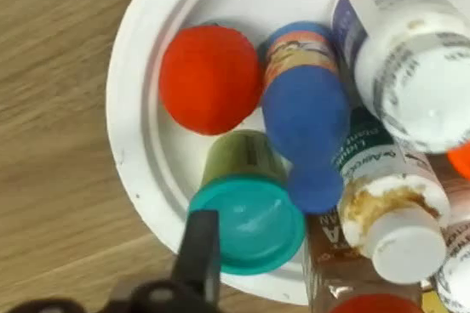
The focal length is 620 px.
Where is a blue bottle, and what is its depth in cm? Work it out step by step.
Pixel: (309, 101)
Endpoints: (264, 129), (351, 107)
Span in the image = sqrt((351 - 264)^2 + (129 - 107)^2) = 90 px
Actual span ≈ 3.3 cm
Distance = focal length * actual span / span in the image = 620 * 3.3 / 90 = 22.7 cm
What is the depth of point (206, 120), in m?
0.24
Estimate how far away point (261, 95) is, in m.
0.25
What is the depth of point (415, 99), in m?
0.20
